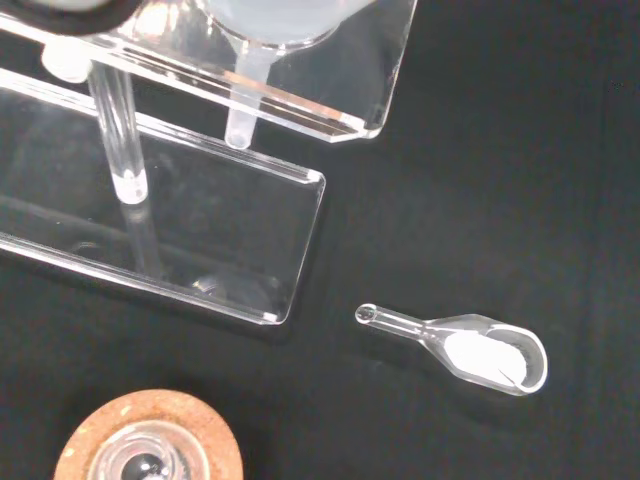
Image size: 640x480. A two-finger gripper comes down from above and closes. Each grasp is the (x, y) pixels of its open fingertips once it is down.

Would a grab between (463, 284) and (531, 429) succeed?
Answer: Yes

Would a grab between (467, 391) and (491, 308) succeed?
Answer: Yes

